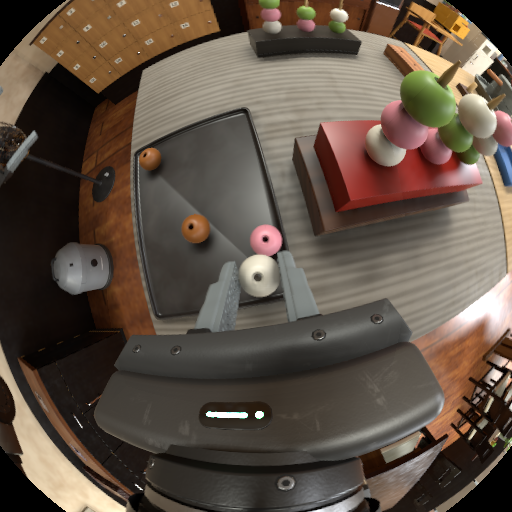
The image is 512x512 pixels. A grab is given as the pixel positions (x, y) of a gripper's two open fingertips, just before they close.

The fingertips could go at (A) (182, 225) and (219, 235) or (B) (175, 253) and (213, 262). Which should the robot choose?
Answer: A

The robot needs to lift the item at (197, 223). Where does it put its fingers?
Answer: [[193, 251], [207, 208]]

